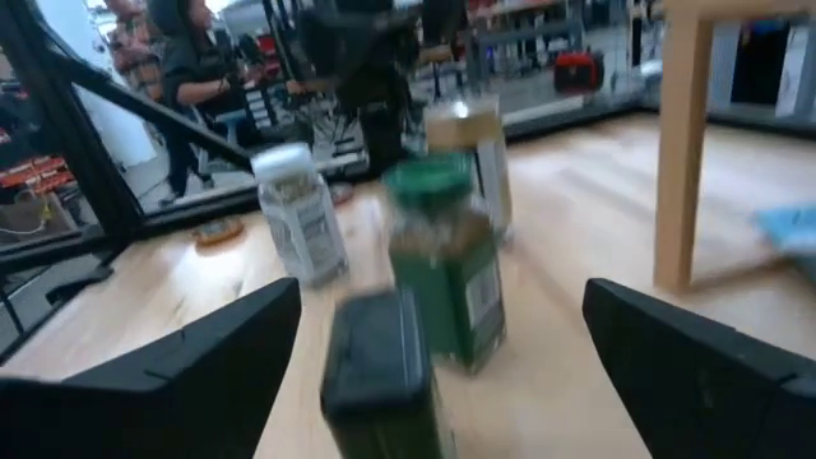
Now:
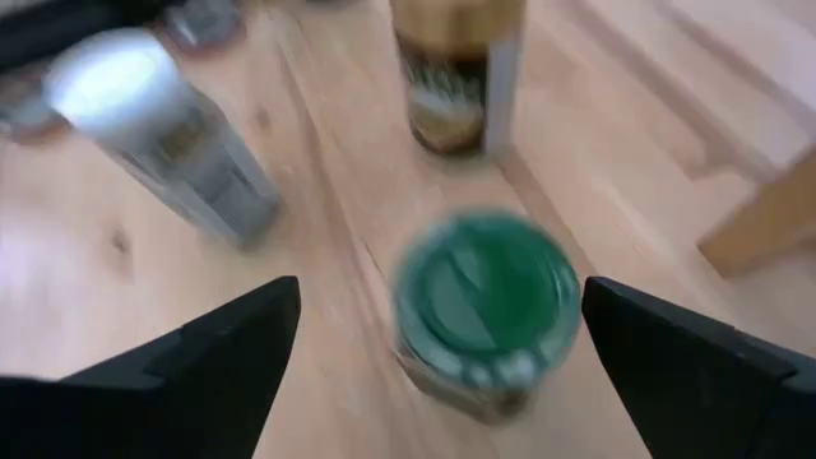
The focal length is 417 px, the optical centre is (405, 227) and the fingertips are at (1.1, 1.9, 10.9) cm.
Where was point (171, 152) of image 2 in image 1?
[295, 192]
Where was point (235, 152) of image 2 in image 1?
[328, 214]
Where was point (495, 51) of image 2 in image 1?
[481, 147]
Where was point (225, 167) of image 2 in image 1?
[320, 216]
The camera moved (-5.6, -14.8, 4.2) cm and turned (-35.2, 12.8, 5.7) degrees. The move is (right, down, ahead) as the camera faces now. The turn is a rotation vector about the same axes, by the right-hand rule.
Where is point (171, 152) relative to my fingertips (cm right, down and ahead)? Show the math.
In image 1: (295, 192)
Lens distortion: small
Without the rotation = (295, 192) rotated by (35.2, -12.8, -5.7) degrees = (109, -123)
Parallax in y = -123 − 152 = -275 px
Pixels from centre = -123 − 227 = -350 px
Depth = (focal length × move down − pixels from centre × move ahead) / parallax = (417 × (-14.8) − (-350) × 4.2) / (-275) = (-6171.6 − (-1470)) / (-275) = -4701.6 / (-275) = 17.1 cm
Right of the camera = (x − centre x) × depth / focal length = (171 − 405) × 17.1 / 417 = -9.6 cm
Down from the camera = (y − centre y) × depth / focal length = (152 − 227) × 17.1 / 417 = -3.1 cm
Offset = (right, down, depth) − fingertips = (-9.6, -3.1, 17.1) − (1.1, 1.9, 10.9) = (-10.7, -5.0, 6.2) cm
If I closed now, would that point be between the fingertips? no
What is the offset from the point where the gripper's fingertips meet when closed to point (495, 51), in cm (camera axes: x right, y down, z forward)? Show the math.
In image 1: (481, 147)
Lens distortion: small
Without the rotation = (481, 147) rotated by (35.2, -12.8, -5.7) degrees = (367, -207)
Parallax in y = -207 − 51 = -258 px
Pixels from centre = -207 − 227 = -434 px
Depth = (focal length × move down − pixels from centre × move ahead) / parallax = (417 × (-14.8) − (-434) × 4.2) / (-258) = (-6171.6 − (-1822.8)) / (-258) = -4348.8 / (-258) = 16.9 cm
Right of the camera = (x − centre x) × depth / focal length = (495 − 405) × 16.9 / 417 = 3.6 cm
Down from the camera = (y − centre y) × depth / focal length = (51 − 227) × 16.9 / 417 = -7.1 cm
Offset = (right, down, depth) − fingertips = (3.6, -7.1, 16.9) − (1.1, 1.9, 10.9) = (2.5, -9.0, 6.0) cm
If I closed now, would that point be between the fingertips? no
